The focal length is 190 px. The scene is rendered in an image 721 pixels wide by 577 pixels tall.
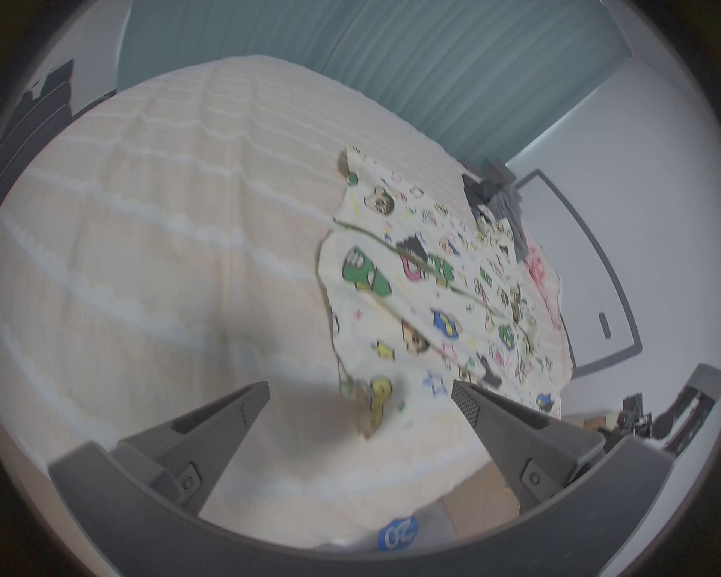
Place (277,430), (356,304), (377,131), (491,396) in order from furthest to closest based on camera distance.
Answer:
1. (377,131)
2. (356,304)
3. (277,430)
4. (491,396)

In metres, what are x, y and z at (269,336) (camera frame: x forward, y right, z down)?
(0.118, -0.059, 0.030)

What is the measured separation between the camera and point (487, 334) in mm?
253

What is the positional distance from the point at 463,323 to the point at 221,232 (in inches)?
10.74

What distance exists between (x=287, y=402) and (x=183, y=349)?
0.070 meters

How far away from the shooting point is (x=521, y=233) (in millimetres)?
545

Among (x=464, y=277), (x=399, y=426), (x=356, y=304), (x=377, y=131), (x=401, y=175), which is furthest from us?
(x=377, y=131)

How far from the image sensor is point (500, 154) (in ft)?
4.407

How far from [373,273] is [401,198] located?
19.5 cm

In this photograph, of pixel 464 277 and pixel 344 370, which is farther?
pixel 464 277

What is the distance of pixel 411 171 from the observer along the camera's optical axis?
0.420m

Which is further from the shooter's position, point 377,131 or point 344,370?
point 377,131

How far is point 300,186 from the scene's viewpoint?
0.197 meters

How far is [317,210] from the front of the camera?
0.637 ft

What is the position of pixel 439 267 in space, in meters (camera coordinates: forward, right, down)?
(0.252, 0.107, -0.030)

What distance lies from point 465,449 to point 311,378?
0.185 metres

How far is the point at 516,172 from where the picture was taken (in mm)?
1332

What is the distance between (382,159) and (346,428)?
0.450 metres

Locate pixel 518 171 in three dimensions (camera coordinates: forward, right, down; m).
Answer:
(1.311, 1.472, -1.097)

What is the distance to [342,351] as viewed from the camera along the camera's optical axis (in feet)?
0.443

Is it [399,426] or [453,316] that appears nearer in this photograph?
[399,426]

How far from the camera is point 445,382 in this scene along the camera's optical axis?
0.167 meters

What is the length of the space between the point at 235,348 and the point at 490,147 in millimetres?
2172
